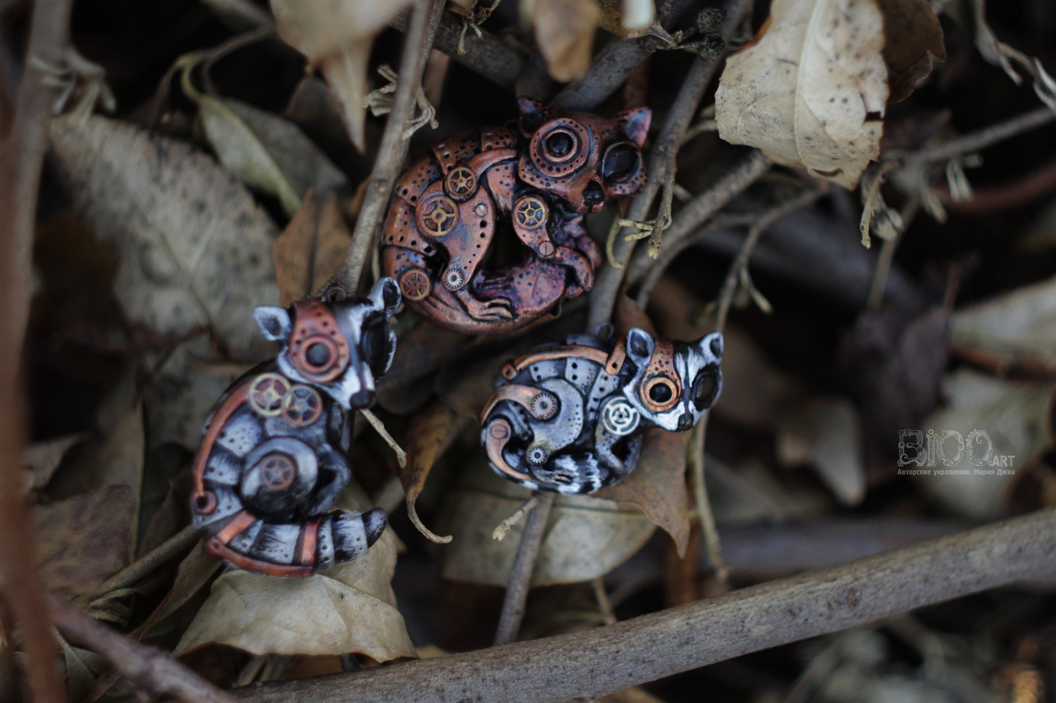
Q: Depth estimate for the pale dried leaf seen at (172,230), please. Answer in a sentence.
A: In camera coordinates, the pale dried leaf seen at (172,230) has a depth of 17 centimeters.
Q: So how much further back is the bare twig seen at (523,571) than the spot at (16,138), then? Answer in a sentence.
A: How much farther the bare twig seen at (523,571) is than the spot at (16,138) from the camera: 4 centimeters.
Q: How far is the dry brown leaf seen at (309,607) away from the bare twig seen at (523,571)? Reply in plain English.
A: Straight-line distance, the dry brown leaf seen at (309,607) to the bare twig seen at (523,571): 4 centimeters.
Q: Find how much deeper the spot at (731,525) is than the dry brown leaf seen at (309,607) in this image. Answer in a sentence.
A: The front-to-back separation from the dry brown leaf seen at (309,607) back to the spot at (731,525) is 6 centimeters.
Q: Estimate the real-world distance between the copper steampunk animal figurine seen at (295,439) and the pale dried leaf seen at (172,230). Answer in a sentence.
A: The estimated distance from the pale dried leaf seen at (172,230) to the copper steampunk animal figurine seen at (295,439) is 6 centimeters.
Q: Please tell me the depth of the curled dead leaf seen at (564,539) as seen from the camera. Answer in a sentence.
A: The range from the camera to the curled dead leaf seen at (564,539) is 17 centimeters.
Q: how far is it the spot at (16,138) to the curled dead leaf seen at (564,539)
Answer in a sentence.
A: The actual distance between the spot at (16,138) and the curled dead leaf seen at (564,539) is close to 11 centimeters.
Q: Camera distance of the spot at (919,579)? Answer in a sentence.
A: The estimated depth of the spot at (919,579) from the camera is 16 centimeters.
